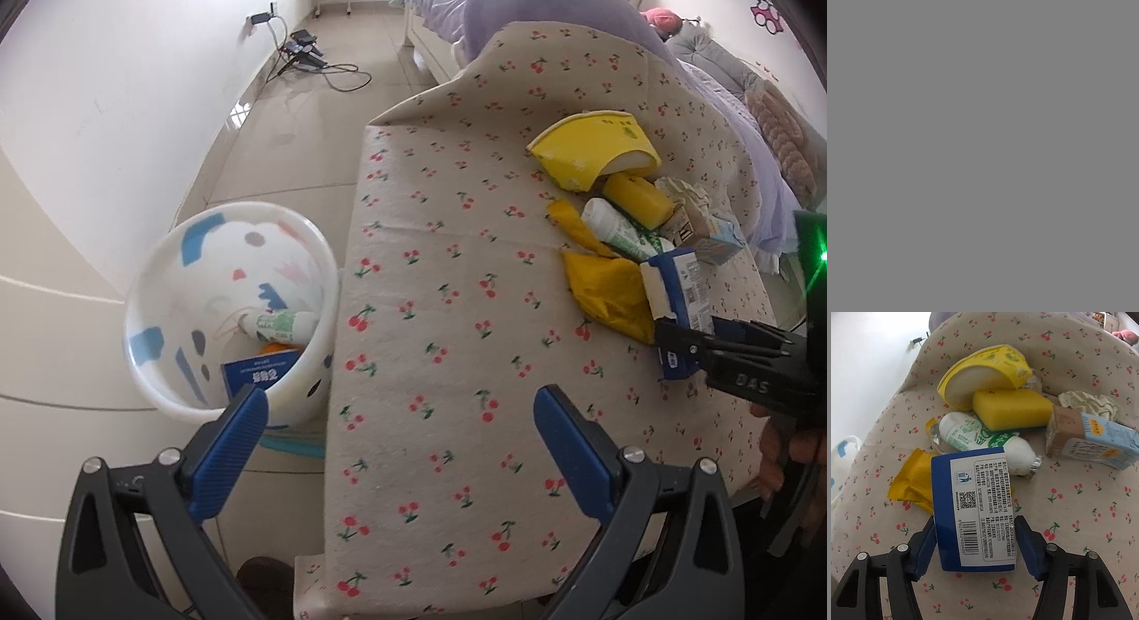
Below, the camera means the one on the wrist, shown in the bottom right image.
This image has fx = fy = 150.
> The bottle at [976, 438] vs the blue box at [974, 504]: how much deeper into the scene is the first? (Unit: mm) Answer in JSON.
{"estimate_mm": 45}
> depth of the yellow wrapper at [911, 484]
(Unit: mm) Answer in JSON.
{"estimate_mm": 136}
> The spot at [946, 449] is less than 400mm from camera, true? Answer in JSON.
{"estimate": true}
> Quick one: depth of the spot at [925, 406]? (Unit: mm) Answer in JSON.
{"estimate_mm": 223}
